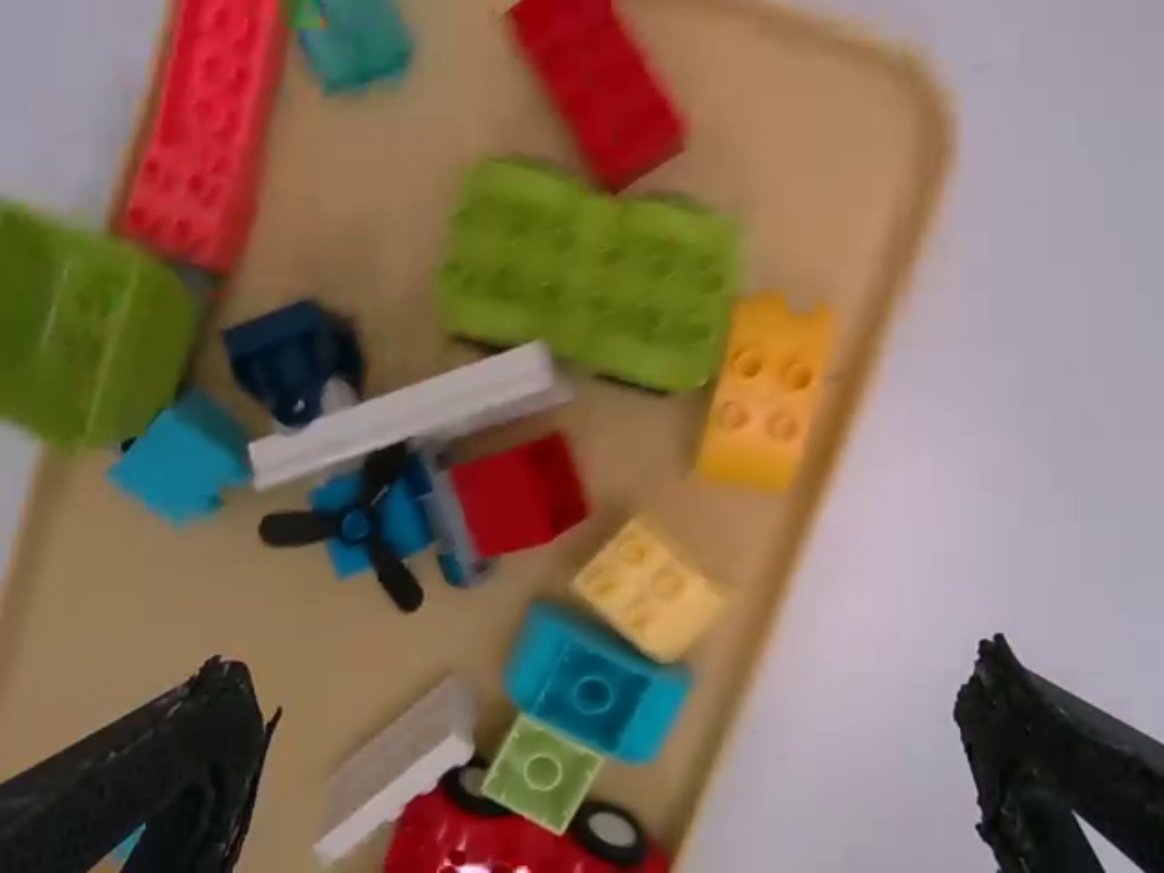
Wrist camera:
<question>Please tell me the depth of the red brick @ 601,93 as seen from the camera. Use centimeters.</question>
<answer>22.9 centimeters</answer>
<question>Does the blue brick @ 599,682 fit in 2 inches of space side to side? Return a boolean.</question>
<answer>true</answer>
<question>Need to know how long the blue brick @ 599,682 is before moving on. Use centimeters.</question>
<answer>6.1 centimeters</answer>
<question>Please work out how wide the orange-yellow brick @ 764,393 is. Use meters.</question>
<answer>0.033 meters</answer>
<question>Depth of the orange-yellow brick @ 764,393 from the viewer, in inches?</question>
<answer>9.1 inches</answer>
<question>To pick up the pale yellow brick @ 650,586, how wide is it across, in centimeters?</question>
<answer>3.4 centimeters</answer>
